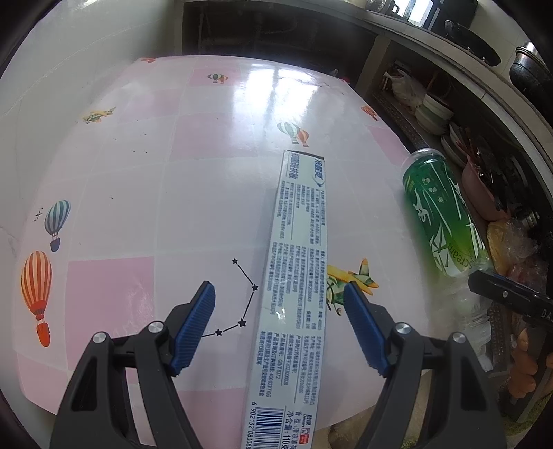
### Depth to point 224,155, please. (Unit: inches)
7.5 inches, roughly.

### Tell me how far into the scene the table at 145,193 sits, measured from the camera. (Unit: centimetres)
Close to 15.5 centimetres.

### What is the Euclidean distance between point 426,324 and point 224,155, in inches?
Estimated: 9.8 inches.

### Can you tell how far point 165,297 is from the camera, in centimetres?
The depth is 12.1 centimetres.

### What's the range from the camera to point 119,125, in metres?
0.194 metres from the camera.

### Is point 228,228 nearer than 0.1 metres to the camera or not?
no

